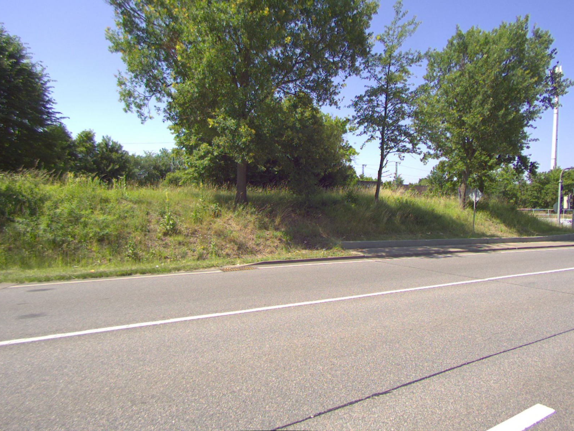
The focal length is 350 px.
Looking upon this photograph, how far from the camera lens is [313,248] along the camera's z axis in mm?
13260

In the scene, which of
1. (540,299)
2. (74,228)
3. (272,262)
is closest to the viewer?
(540,299)

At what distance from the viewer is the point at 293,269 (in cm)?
959

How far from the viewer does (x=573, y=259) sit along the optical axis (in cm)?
1351

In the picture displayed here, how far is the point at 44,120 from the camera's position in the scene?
20087 mm

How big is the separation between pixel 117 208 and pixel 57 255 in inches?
122

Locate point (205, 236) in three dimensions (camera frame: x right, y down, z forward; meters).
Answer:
(-3.15, 0.76, 13.47)

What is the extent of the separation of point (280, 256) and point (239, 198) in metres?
6.29

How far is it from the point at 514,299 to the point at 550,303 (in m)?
0.58

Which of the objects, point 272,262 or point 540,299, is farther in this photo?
point 272,262

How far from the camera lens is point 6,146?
18224 millimetres

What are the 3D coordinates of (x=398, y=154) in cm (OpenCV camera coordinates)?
(649, -341, 2084)

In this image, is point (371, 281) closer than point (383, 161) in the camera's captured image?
Yes

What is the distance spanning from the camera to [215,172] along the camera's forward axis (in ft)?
86.3

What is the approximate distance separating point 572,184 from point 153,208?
219 feet

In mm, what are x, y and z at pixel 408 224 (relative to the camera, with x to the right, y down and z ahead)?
(6542, 485, 19242)

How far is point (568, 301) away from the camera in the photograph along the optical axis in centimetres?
658

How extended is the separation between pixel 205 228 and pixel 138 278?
5986mm

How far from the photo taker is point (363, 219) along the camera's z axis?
18.0m

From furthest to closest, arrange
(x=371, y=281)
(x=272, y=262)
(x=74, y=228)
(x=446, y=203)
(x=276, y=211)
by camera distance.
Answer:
1. (x=446, y=203)
2. (x=276, y=211)
3. (x=74, y=228)
4. (x=272, y=262)
5. (x=371, y=281)

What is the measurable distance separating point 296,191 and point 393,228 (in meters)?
5.58

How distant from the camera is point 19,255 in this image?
9.75 metres

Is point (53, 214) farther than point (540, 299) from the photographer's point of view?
Yes
